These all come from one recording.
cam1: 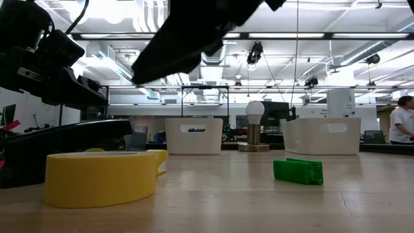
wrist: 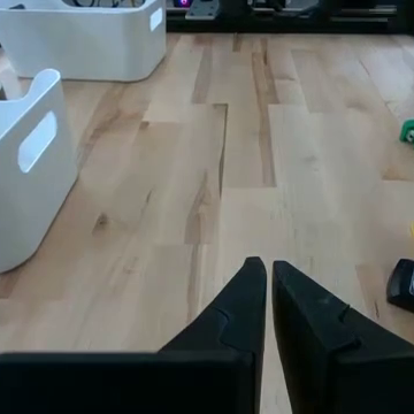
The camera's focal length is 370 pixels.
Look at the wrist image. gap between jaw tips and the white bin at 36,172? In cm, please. about 18.5 centimetres
